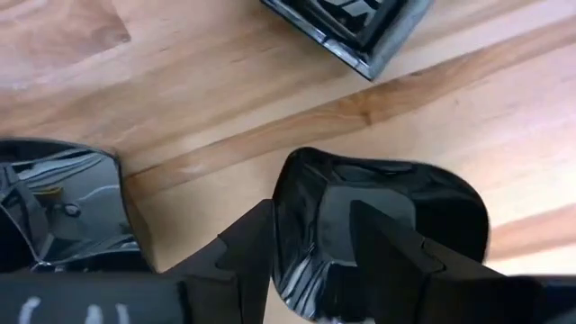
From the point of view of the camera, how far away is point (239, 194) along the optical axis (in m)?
0.129

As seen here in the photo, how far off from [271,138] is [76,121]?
0.073 meters

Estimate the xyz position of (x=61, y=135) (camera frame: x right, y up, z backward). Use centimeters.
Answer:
(-8.7, 1.1, -10.9)

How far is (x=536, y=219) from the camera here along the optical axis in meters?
0.154

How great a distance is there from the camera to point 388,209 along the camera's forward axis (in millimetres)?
105

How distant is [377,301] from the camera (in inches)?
3.20

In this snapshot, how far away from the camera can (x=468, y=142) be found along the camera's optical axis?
12.8 centimetres

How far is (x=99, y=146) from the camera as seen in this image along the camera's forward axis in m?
0.113

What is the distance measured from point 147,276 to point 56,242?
0.337ft

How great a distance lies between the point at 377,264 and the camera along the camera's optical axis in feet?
0.264

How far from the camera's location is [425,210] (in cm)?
10.4

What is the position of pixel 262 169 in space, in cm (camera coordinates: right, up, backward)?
(-1.2, -0.2, -12.4)

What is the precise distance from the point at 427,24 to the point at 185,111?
94mm

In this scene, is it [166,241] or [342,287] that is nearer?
[342,287]

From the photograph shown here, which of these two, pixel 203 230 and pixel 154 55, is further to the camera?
pixel 203 230

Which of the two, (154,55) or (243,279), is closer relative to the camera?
(243,279)

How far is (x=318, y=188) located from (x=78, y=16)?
0.098m

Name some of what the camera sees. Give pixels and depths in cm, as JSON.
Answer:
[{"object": "rounded plate", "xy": [423, 202], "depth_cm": 10.4}]
